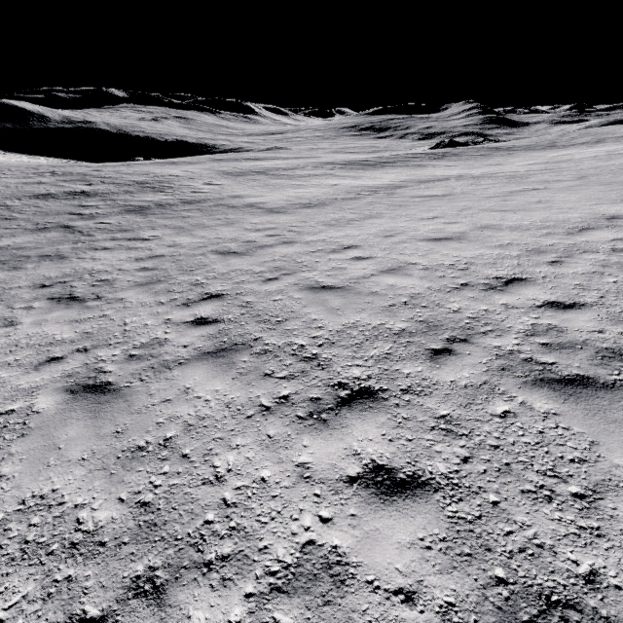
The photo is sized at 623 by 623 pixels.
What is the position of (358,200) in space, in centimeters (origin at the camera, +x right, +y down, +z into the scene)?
(238, -561, 1569)

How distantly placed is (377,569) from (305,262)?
21.5ft

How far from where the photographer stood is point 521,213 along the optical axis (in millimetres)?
9984

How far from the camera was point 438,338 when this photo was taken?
441cm

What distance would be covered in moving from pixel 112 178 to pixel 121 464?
27.5 metres

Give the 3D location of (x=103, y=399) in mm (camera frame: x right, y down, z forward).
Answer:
(-2661, 1128, 3988)

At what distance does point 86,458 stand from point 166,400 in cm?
94

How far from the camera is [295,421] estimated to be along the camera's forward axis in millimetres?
3381

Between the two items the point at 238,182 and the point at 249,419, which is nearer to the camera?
the point at 249,419

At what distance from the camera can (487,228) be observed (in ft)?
29.1

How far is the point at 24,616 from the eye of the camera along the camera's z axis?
2135 millimetres

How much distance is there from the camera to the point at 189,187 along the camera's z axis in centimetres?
2162

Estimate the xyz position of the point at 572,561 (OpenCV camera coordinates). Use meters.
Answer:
(1.71, 1.64, 2.04)

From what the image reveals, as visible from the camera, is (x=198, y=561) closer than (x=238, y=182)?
Yes

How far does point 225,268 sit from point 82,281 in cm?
364

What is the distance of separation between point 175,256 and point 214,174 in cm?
2047

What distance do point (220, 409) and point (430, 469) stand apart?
7.60ft

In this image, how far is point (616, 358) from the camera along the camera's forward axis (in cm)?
363

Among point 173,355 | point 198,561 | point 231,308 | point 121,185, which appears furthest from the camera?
point 121,185

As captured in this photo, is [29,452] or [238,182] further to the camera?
[238,182]

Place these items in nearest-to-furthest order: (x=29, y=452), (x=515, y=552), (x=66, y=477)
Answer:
(x=515, y=552) < (x=66, y=477) < (x=29, y=452)

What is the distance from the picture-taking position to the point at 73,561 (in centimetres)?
241

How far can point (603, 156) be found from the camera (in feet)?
81.3
